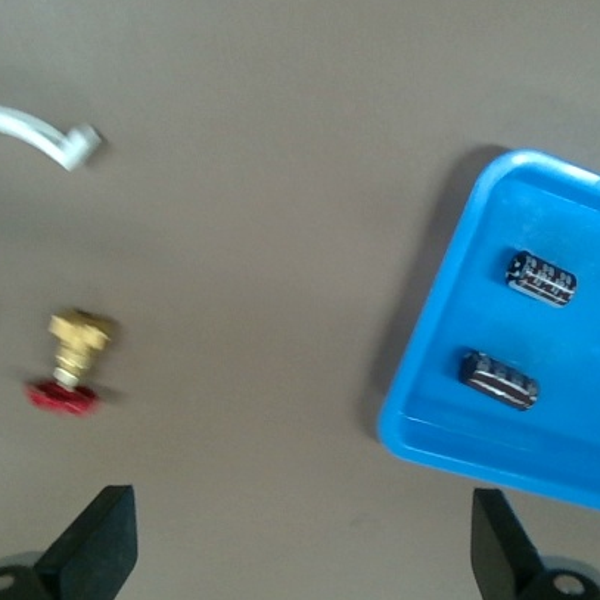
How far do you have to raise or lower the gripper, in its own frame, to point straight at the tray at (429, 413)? 6.2 centimeters down
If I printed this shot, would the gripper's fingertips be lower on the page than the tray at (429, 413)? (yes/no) yes
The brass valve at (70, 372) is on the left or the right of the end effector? left
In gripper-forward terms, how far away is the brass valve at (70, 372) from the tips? about 26.6 centimeters
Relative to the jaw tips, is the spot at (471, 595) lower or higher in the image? lower
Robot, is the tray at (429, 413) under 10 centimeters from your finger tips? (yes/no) no
